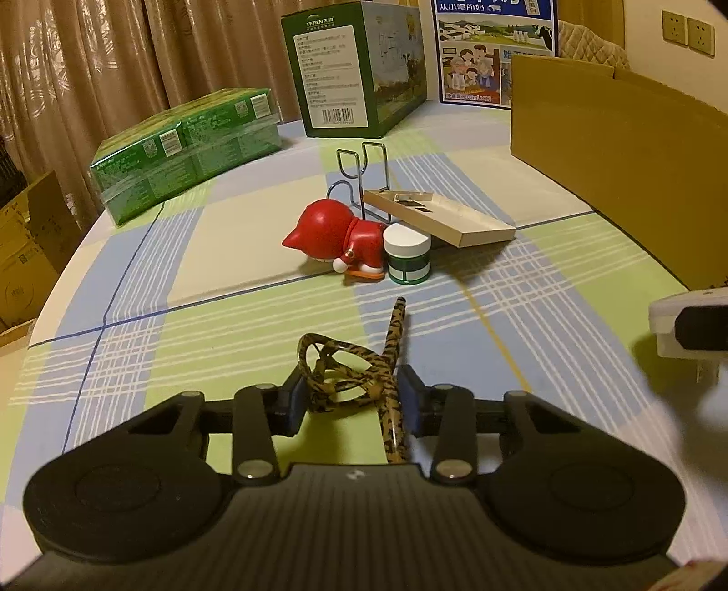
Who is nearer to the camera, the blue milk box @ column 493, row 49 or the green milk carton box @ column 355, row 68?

The green milk carton box.

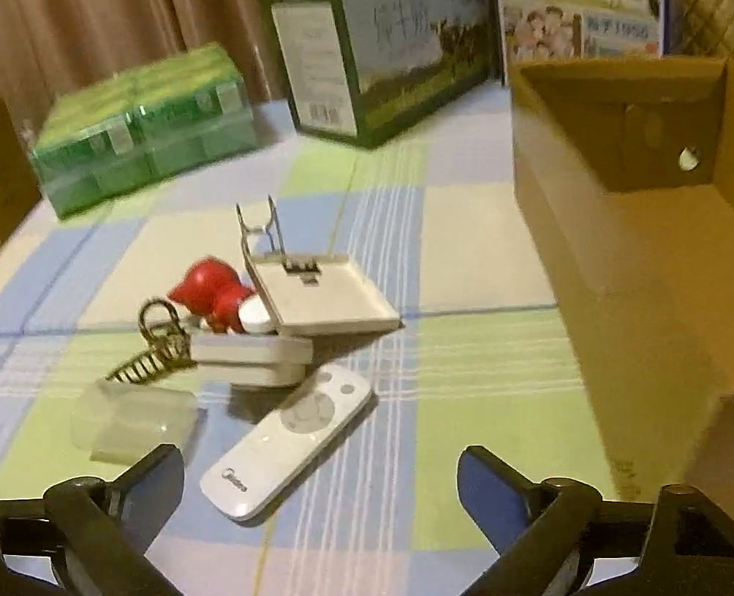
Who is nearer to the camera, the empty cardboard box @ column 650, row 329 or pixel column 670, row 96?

The empty cardboard box @ column 650, row 329.

